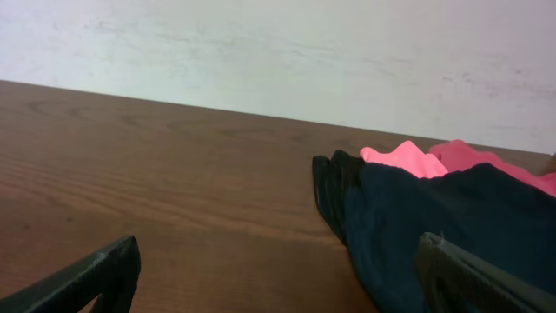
Question: What's the depth of the spot at (x=471, y=154) in this frame?
[A] 9.0 in
[B] 17.2 in
Answer: [B] 17.2 in

Question: Compute the depth of the spot at (x=201, y=166) in camera coordinates.
[A] 7.6 in
[B] 16.8 in
Answer: [B] 16.8 in

Question: For this image, determine the depth of the spot at (x=505, y=145).
[A] 22.8 in
[B] 7.9 in
[C] 13.4 in
[D] 38.7 in
Answer: [A] 22.8 in

Question: the spot at (x=397, y=32) or the spot at (x=143, y=227) nearer to camera
[A] the spot at (x=397, y=32)
[B] the spot at (x=143, y=227)
Answer: [B] the spot at (x=143, y=227)

Question: The spot at (x=139, y=116): less than 10 in from camera?
[A] Yes
[B] No
Answer: [B] No

